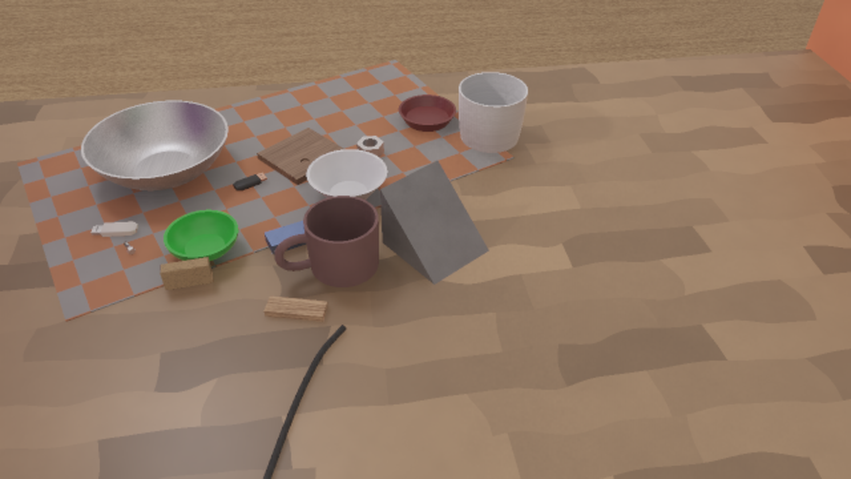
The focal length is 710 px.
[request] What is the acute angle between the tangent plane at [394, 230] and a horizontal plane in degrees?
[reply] about 89°
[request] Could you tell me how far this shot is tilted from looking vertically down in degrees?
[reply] about 49°
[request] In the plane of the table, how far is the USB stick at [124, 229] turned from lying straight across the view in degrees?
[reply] about 5°
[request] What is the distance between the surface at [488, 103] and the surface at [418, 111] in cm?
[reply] about 10.6 cm
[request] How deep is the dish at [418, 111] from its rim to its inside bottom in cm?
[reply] about 1.3 cm
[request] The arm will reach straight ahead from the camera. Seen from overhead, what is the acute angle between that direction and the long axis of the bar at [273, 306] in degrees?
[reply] about 84°
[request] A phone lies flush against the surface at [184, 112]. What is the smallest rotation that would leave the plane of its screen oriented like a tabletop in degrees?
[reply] about 61°
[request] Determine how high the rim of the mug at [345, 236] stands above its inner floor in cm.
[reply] about 6.5 cm
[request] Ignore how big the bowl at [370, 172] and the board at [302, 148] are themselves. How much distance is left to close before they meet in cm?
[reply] about 2.3 cm
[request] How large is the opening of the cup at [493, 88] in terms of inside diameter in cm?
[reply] about 8.9 cm
